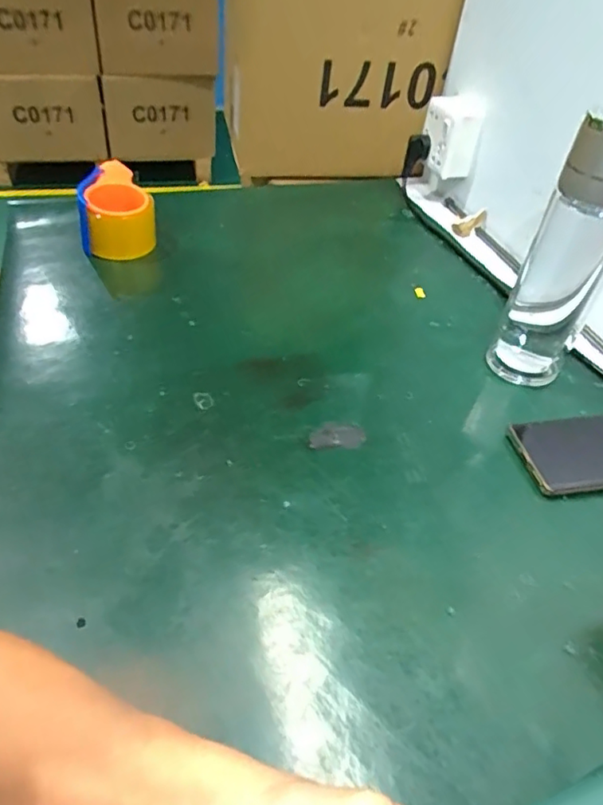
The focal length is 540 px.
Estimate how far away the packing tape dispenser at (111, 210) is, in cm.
72.3
